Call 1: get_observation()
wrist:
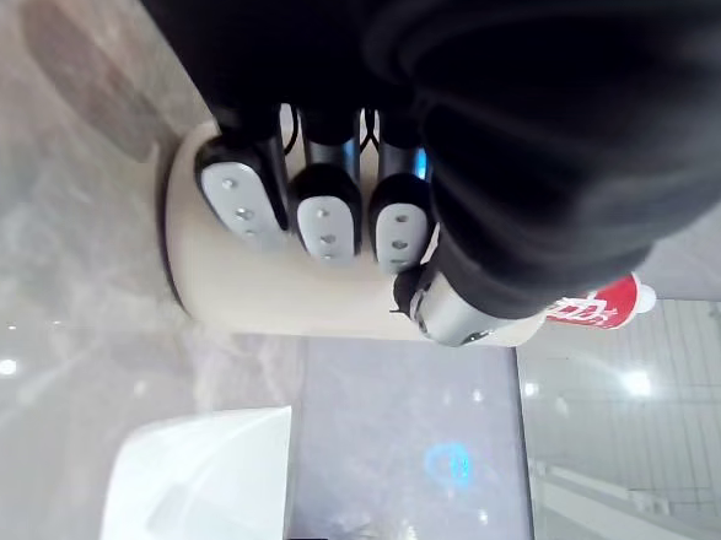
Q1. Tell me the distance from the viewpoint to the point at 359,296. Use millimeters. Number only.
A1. 157

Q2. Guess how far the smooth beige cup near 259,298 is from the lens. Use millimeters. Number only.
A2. 161

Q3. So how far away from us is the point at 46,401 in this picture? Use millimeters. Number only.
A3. 102

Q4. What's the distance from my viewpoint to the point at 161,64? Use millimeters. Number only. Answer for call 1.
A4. 152

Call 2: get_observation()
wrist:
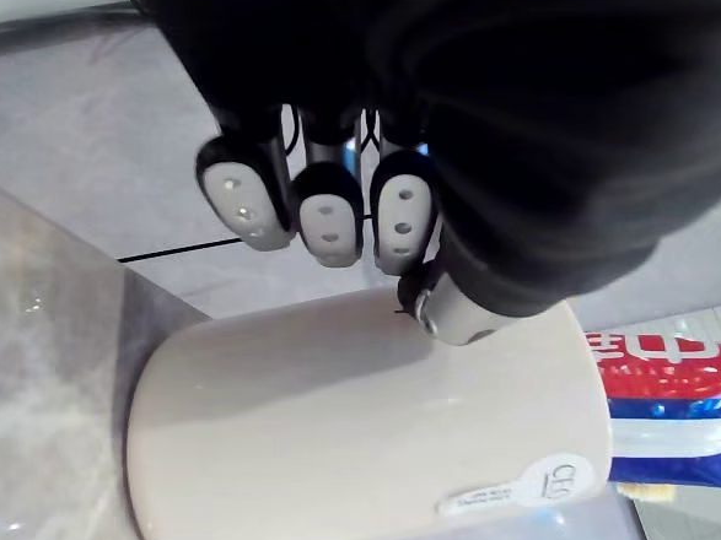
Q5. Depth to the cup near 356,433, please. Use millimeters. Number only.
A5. 113

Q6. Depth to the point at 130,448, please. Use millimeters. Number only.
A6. 117

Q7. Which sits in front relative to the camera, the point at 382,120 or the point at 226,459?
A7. point at 382,120

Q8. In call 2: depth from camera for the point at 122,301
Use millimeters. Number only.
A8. 128

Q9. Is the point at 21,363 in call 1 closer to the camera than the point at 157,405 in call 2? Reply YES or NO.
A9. YES

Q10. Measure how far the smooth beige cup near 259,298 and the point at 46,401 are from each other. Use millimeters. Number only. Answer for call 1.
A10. 74

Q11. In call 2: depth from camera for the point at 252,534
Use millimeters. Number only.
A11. 113

